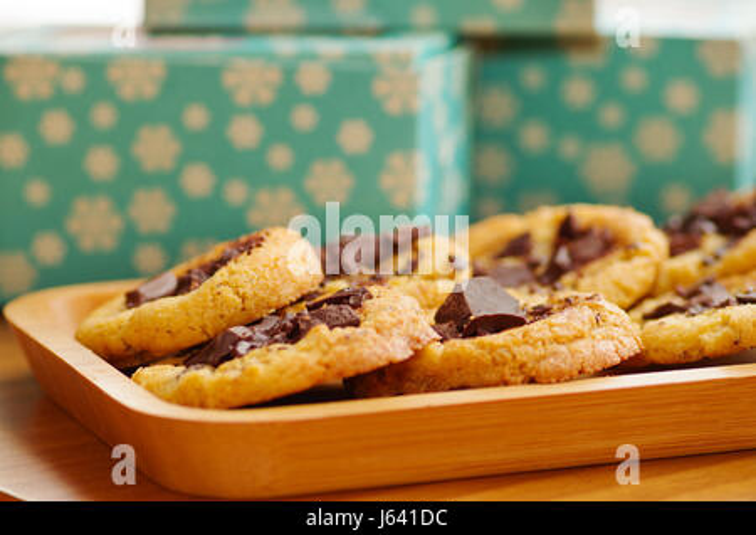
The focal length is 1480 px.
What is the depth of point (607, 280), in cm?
47.4
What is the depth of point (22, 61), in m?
0.569
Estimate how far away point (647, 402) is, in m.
0.393
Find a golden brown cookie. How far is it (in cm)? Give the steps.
Pixel: (294, 350)
Endpoints: (140, 384), (422, 313)
Apparent size = √((422 − 140)² + (384 − 313)²) = 291 px
True size ≈ 7.6 cm
Distance from the camera = focal length × true size ÷ apparent size = 1480 × 7.6 ÷ 291 = 38.7 cm
